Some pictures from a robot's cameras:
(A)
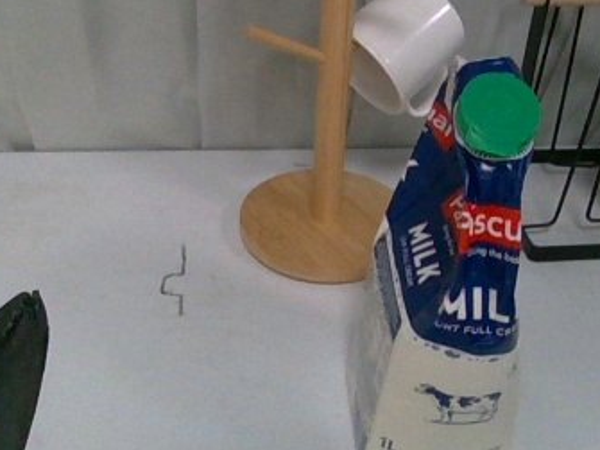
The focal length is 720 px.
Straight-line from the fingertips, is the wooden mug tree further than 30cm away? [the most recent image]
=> Yes
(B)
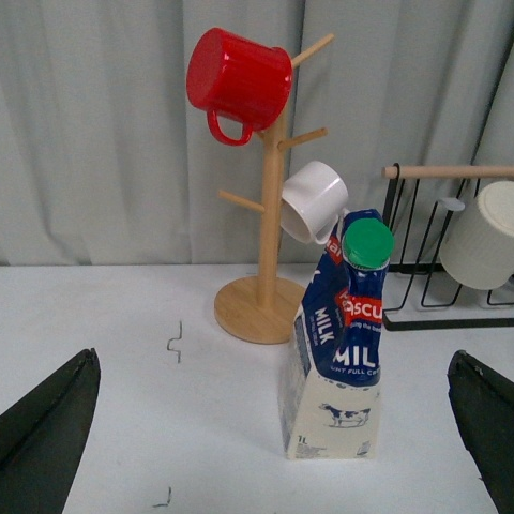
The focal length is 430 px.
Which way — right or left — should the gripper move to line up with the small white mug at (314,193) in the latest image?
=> Right
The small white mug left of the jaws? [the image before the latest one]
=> No
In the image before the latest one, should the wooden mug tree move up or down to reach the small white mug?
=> Up
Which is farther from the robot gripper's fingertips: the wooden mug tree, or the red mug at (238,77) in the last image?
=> The wooden mug tree
